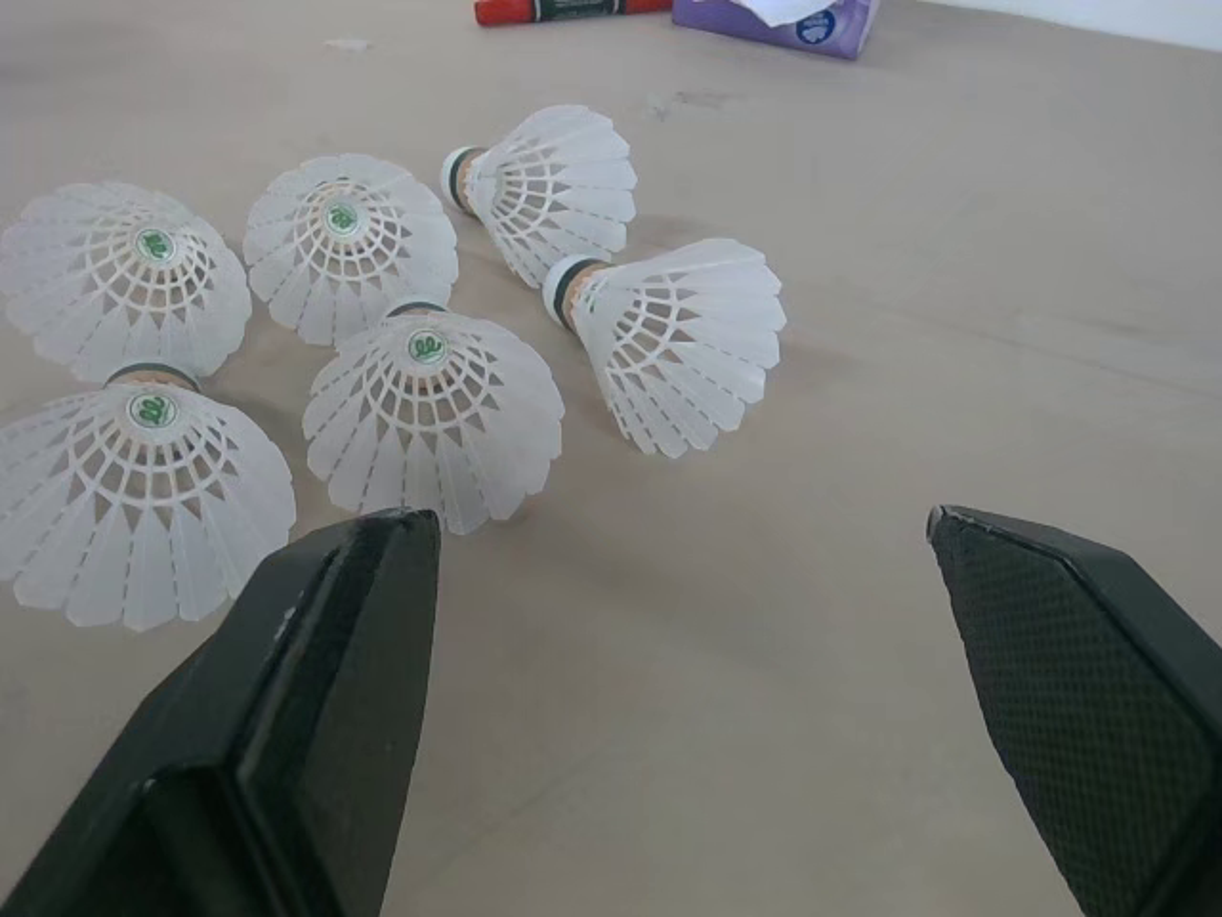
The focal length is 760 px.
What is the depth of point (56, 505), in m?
0.17
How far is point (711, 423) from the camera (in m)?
0.21
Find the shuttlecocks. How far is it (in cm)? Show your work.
Pixel: (430, 411)
Opposite edges: (311, 391), (559, 446)
Span in the image = √((559 - 311)² + (446 - 391)²) = 254 px
Actual span ≈ 6.5 cm
Depth = focal length × actual span / span in the image = 760 × 6.5 / 254 = 19.4 cm
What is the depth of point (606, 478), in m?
0.20
